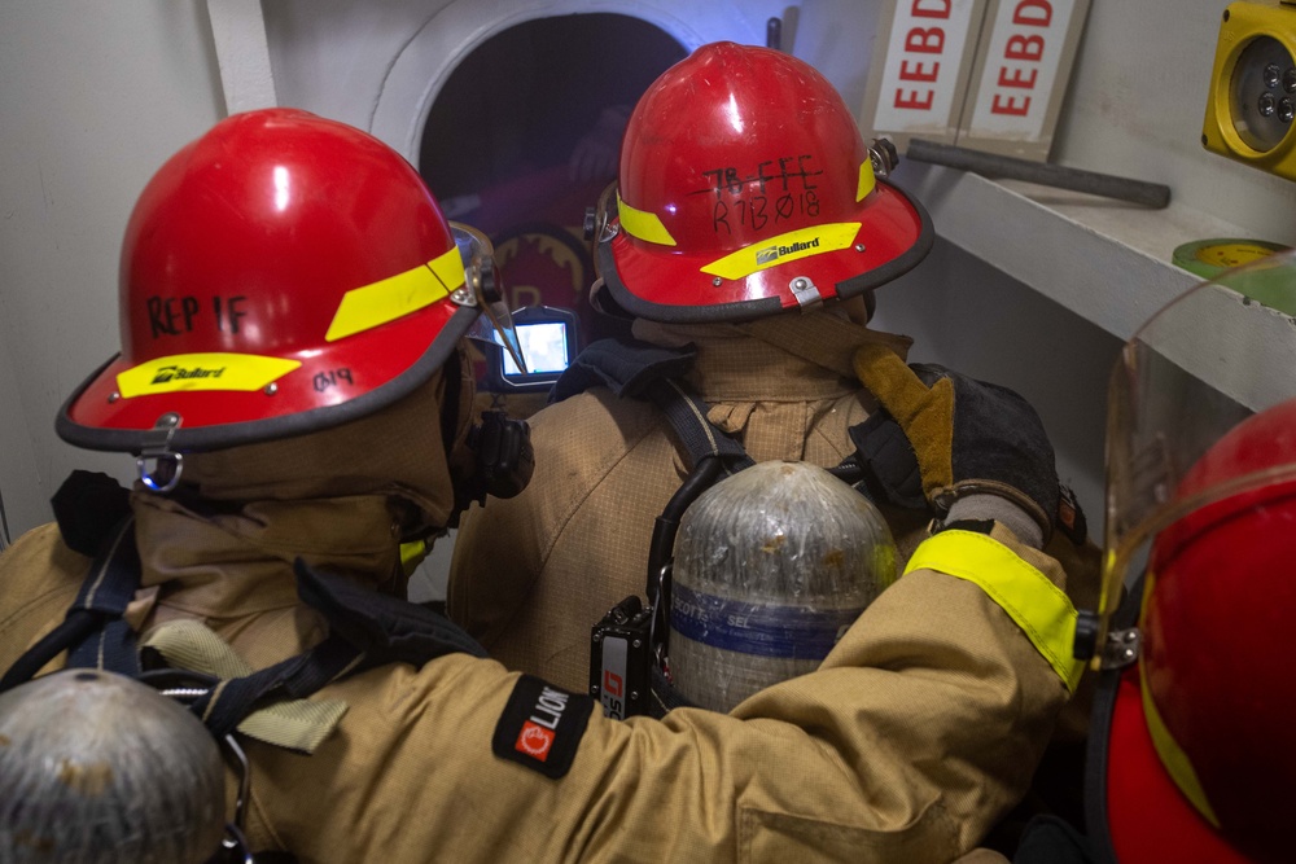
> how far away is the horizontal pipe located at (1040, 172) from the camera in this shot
Roughly 151.6 cm.
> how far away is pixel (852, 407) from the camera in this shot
Roughly 134.2 cm.
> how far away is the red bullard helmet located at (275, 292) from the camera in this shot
Roughly 109.2 cm.
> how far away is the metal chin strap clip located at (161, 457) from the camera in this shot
Roughly 105.1 cm.
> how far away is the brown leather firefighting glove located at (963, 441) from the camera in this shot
Roughly 125.7 cm.
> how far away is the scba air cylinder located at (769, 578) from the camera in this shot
Roughly 108.5 cm.
